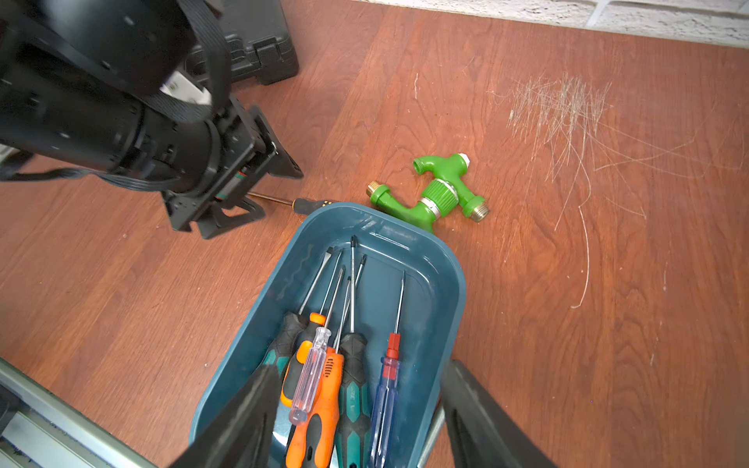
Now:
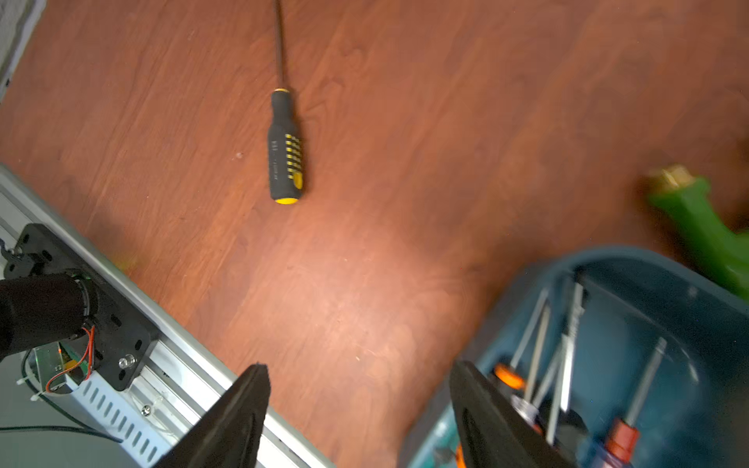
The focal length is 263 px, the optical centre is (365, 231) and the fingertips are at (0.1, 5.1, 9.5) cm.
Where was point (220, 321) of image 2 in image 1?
[87, 371]
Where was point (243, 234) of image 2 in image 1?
[119, 290]
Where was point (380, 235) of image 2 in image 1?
[224, 264]
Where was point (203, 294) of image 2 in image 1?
[74, 351]
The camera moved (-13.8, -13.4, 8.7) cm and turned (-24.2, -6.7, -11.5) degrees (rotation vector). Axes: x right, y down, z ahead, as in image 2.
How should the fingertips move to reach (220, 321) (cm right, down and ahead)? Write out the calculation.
Match in image 1: (87, 371)
Lens distortion: small
Corrected for the turn = (87, 371) rotated by (24.2, 6.7, 11.5) degrees = (154, 198)
Disparity in y = 198 - 321 = -123 px
Pixels from centre = 198 - 231 = -33 px
Depth = (focal length × move down - pixels from centre × move ahead) / disparity = (263 × (-13.4) - (-33) × 8.7) / (-123) = (-3524.2 - (-287.1)) / (-123) = -3237.1 / (-123) = 26.3 cm
Right of the camera ≈ -14.5 cm
Down from the camera ≈ 8.4 cm
From the fingertips = (right, down, depth) - fingertips = (-14.5, 8.4, 26.3) - (0.1, 5.1, 9.5) = (-14.6, 3.3, 16.8) cm
Would closing now pinch that exact spot? no
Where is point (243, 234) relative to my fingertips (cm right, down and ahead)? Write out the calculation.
Match in image 1: (119, 290)
Lens distortion: small
Corrected for the turn = (119, 290) rotated by (24.2, 6.7, 11.5) degrees = (169, 133)
Disparity in y = 133 - 234 = -101 px
Pixels from centre = 133 - 231 = -98 px
Depth = (focal length × move down - pixels from centre × move ahead) / disparity = (263 × (-13.4) - (-98) × 8.7) / (-101) = (-3524.2 - (-852.6)) / (-101) = -2671.6 / (-101) = 26.5 cm
Right of the camera = (x - centre x) × depth / focal length = (243 - 365) × 26.5 / 263 = -12.3 cm
Down from the camera = (y - centre y) × depth / focal length = (234 - 231) × 26.5 / 263 = 0.3 cm
From the fingertips = (right, down, depth) - fingertips = (-12.3, 0.3, 26.5) - (0.1, 5.1, 9.5) = (-12.4, -4.8, 17.0) cm
Would closing now pinch that exact spot? no
